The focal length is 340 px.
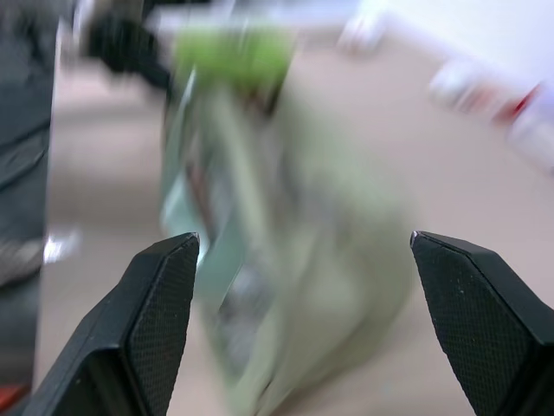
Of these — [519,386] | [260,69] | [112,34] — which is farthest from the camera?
[112,34]

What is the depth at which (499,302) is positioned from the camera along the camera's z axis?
0.210 ft

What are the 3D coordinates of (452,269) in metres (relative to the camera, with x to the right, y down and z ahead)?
(0.042, 0.014, 0.080)

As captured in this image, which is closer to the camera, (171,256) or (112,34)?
(171,256)

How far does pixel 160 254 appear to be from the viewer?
77mm

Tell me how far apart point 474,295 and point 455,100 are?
56.0cm

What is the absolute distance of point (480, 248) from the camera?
79 mm

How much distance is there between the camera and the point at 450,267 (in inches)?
3.19

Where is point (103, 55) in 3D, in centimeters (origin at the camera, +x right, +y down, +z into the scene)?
(-14.7, -13.2, 28.9)

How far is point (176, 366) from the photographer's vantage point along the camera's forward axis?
0.077 meters

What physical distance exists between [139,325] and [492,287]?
2.66 inches

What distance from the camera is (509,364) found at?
62mm

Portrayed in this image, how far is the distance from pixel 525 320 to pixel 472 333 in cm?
1.5

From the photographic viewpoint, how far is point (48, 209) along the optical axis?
1.079ft

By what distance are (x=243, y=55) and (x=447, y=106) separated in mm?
421

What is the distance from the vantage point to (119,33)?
11.17 inches

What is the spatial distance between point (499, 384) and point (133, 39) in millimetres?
330

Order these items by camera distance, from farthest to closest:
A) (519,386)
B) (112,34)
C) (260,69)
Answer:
(112,34) > (260,69) > (519,386)

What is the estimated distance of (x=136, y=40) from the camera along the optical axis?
11.42 inches

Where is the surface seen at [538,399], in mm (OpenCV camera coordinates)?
(47, 34, 61)

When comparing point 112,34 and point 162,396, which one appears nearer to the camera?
point 162,396

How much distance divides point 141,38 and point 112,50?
0.026 metres

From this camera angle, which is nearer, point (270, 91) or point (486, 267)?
point (486, 267)
